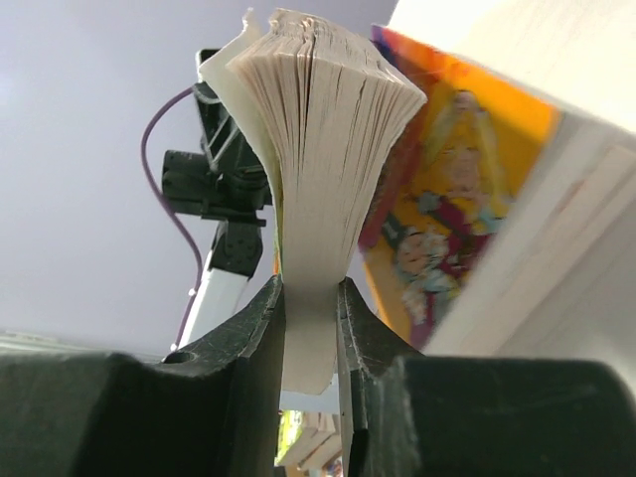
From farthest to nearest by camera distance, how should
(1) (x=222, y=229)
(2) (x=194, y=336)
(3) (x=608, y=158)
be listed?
(2) (x=194, y=336) → (1) (x=222, y=229) → (3) (x=608, y=158)

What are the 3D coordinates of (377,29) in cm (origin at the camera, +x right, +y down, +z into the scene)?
(3.4, -14.0, 26.1)

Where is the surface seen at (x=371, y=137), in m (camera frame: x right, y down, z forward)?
(0.013, -0.028, 0.112)

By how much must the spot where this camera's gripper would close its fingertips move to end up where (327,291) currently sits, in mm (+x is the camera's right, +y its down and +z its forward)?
(6, 1, -11)

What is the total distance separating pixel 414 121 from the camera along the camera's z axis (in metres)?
0.207

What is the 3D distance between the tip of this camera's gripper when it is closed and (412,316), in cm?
5.7

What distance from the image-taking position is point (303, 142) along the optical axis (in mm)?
110

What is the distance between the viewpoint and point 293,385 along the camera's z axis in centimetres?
16.0

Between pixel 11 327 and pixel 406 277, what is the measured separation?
0.961 metres

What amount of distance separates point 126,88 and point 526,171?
69.3 centimetres

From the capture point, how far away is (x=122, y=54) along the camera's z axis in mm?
620

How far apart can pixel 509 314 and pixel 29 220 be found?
843mm

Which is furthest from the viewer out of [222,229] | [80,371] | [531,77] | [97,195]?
[97,195]

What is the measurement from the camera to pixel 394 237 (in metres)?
0.212

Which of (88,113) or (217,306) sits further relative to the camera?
(88,113)

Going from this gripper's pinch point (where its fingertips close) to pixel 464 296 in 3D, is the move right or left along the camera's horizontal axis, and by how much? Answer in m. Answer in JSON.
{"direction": "right", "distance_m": 0.059}

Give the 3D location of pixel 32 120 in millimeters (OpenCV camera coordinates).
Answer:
(-490, -193, 643)

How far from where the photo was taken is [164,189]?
1.451 feet

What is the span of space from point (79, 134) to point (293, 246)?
2.303 ft

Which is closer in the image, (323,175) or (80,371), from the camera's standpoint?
(80,371)

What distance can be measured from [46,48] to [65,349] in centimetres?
61.3

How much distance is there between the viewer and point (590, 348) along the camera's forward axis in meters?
0.138

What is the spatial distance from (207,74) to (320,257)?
0.066m

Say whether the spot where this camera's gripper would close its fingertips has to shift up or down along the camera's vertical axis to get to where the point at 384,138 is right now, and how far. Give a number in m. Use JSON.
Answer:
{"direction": "up", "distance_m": 0.047}

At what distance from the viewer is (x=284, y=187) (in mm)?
117

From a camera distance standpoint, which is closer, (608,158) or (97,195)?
(608,158)

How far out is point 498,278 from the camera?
0.147 meters
